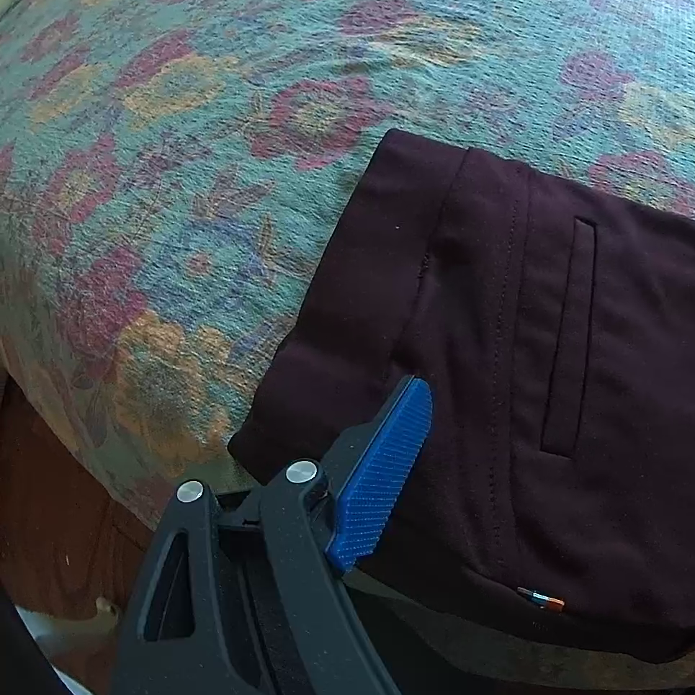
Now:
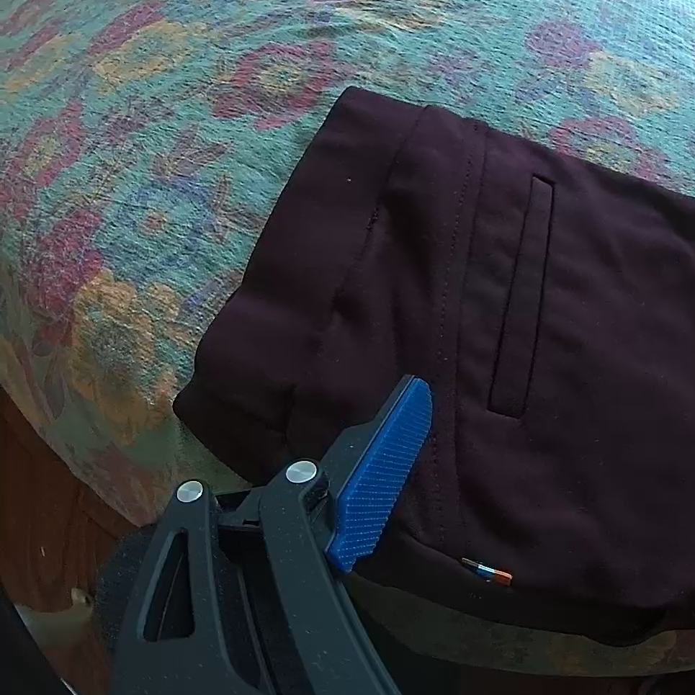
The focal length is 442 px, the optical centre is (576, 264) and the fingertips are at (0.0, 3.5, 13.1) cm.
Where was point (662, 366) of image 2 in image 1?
out of view
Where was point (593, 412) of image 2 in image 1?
[639, 449]
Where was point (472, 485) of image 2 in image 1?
[528, 521]
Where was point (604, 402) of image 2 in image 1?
[649, 440]
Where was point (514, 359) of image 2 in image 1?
[564, 402]
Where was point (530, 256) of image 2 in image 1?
[576, 301]
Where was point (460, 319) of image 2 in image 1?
[512, 365]
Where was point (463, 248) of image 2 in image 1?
[513, 296]
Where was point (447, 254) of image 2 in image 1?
[498, 302]
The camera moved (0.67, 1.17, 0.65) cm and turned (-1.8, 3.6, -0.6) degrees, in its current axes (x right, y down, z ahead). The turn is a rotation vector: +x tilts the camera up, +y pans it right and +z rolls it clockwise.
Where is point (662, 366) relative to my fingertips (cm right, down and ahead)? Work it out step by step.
In image 1: out of view, so can't triangulate
Estimated depth ≈ 16.7 cm
Right of the camera ≈ 3.4 cm
Down from the camera ≈ 4.0 cm
Offset = (right, down, depth) − fingertips = (3.4, 4.0, 16.7) − (0.0, 3.5, 13.1) = (3.4, 0.5, 3.6) cm
Is that point where the fingertips would close? no
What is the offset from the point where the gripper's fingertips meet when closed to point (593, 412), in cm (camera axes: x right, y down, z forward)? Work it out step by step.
In image 1: (639, 449)
Lens distortion: too large to triangulate
Estimated depth ≈ 14.1 cm
Right of the camera ≈ 0.6 cm
Down from the camera ≈ 4.9 cm
Offset = (right, down, depth) − fingertips = (0.6, 4.9, 14.1) − (0.0, 3.5, 13.1) = (0.6, 1.4, 1.0) cm
Is that point where the fingertips would close? maybe
